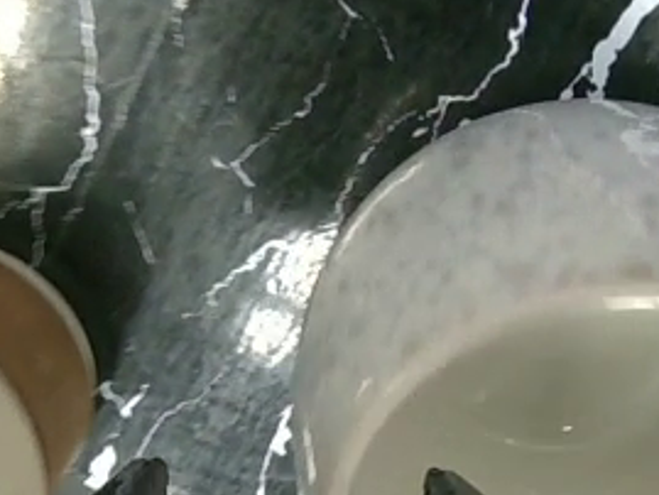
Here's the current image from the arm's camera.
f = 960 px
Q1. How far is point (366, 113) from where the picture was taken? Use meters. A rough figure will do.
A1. I'd say 0.20 meters.

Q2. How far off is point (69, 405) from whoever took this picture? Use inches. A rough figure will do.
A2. About 8 inches.

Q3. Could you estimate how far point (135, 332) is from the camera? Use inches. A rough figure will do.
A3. Depth: 9 inches.

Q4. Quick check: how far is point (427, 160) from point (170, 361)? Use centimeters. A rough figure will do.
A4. My estimate is 9 centimeters.

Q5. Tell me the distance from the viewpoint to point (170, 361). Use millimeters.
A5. The camera is 221 millimeters from point (170, 361).

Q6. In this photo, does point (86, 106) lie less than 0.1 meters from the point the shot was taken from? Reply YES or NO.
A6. NO

